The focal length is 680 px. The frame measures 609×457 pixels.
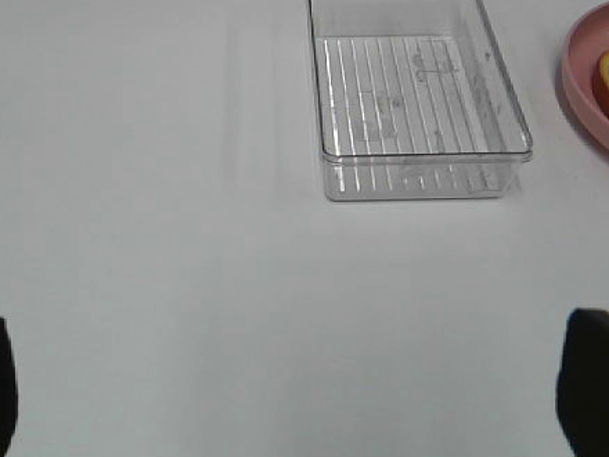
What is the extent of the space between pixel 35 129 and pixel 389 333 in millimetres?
290

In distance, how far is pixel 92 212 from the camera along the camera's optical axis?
1.464 feet

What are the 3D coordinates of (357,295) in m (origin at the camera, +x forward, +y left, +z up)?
(0.417, -0.032, -0.040)

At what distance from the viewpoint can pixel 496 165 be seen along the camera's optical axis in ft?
1.44

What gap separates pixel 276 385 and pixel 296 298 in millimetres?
56

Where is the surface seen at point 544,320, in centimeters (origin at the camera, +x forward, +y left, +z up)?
(41.2, -14.1, -5.4)

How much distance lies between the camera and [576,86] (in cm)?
49.4

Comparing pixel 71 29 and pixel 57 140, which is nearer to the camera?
pixel 57 140

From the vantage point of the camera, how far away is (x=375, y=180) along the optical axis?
0.45 metres

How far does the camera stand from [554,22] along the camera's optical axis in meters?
0.58

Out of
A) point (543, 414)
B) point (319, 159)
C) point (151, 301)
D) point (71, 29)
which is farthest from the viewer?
point (71, 29)

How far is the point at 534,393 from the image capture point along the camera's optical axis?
1.260 ft

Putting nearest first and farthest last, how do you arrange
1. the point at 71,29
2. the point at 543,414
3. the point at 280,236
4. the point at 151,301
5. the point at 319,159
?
1. the point at 543,414
2. the point at 151,301
3. the point at 280,236
4. the point at 319,159
5. the point at 71,29

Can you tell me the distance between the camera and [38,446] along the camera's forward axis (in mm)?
357

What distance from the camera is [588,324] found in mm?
114

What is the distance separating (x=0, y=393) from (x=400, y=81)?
0.46 m

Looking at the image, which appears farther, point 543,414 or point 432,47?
point 432,47

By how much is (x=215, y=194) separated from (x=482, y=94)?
21.1 centimetres

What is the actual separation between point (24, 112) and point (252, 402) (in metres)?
0.28

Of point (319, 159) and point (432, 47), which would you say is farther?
point (432, 47)

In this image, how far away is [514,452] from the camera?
14.38 inches

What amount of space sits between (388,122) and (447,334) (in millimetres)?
173

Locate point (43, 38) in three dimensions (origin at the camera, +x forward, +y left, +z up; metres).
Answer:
(0.548, 0.214, 0.156)
